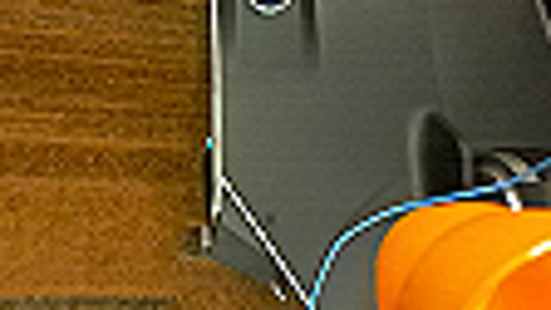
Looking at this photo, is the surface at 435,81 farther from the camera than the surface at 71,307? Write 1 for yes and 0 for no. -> 0
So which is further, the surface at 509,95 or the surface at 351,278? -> the surface at 509,95
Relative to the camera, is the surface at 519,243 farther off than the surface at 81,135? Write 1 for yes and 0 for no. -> 0
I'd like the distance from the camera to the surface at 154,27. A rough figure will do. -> 72 centimetres
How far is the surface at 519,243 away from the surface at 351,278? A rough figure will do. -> 30 centimetres
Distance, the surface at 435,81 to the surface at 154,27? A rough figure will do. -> 46 centimetres
